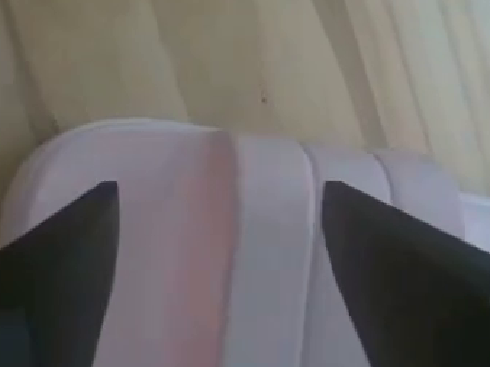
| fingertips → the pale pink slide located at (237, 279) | 20 millimeters |
